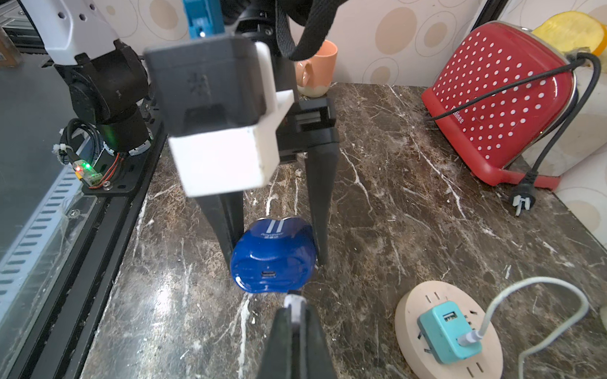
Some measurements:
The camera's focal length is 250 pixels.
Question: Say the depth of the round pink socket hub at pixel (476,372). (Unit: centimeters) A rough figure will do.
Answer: Close to 25 centimeters.

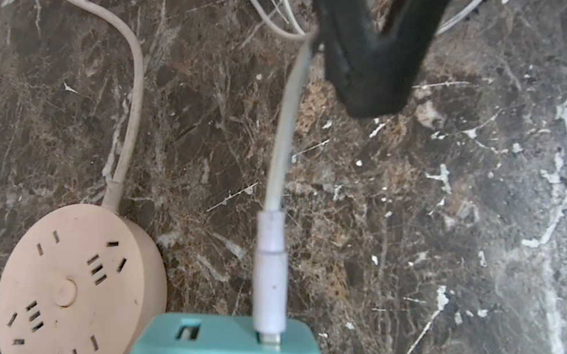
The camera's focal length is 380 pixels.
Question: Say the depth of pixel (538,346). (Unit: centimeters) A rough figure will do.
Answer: Close to 19 centimeters.

